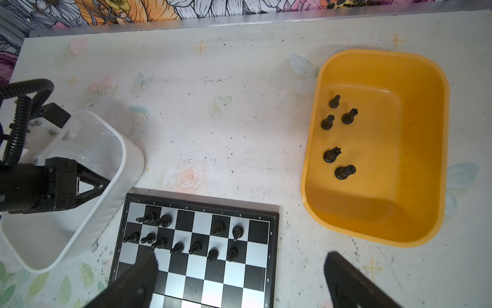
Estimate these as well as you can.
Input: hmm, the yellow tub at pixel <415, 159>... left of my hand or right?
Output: right
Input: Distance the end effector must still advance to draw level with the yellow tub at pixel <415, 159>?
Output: 6.3in
